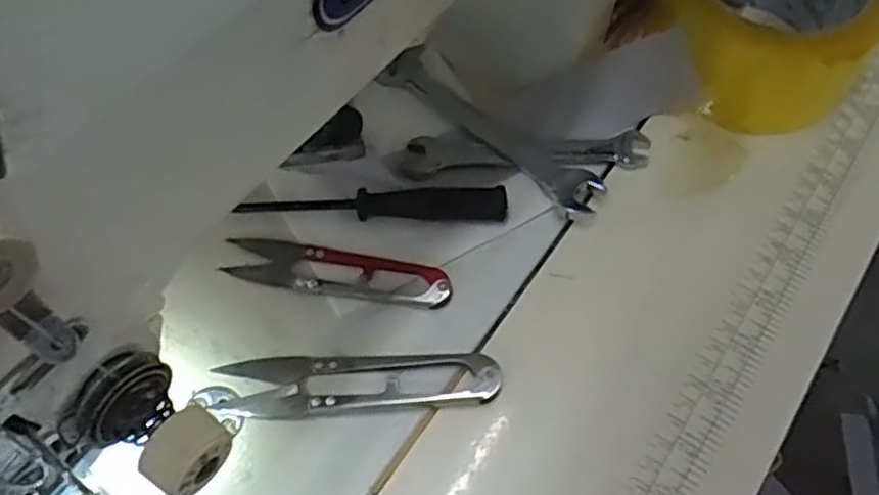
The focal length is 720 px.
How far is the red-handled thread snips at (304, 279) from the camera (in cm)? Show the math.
Edges: (223, 267), (448, 303)
Actual size ≈ 10.2 cm
Size in pixels = √((448 - 223)² + (303 - 267)²) = 228 px
Depth = focal length × actual size / size in pixels = 720 × 10.2 / 228 = 32.2 cm
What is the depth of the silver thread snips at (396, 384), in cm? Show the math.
Edges: (213, 373), (500, 367)
Actual size ≈ 11.8 cm
Size in pixels = √((500 - 213)² + (373 - 367)²) = 287 px
Depth = focal length × actual size / size in pixels = 720 × 11.8 / 287 = 29.6 cm
